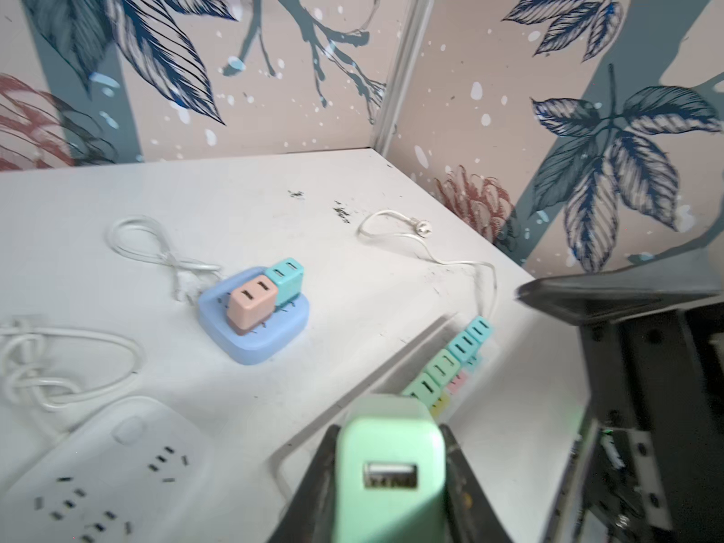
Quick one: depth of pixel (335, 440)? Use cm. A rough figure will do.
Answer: Estimated at 9 centimetres.
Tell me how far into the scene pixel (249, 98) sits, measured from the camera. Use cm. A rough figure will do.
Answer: 61 centimetres from the camera.
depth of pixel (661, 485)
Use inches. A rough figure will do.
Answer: Estimated at 5 inches.
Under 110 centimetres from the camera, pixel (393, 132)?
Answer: yes
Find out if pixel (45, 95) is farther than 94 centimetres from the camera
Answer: no
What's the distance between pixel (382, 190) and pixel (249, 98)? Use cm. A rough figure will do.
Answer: The distance is about 32 centimetres.
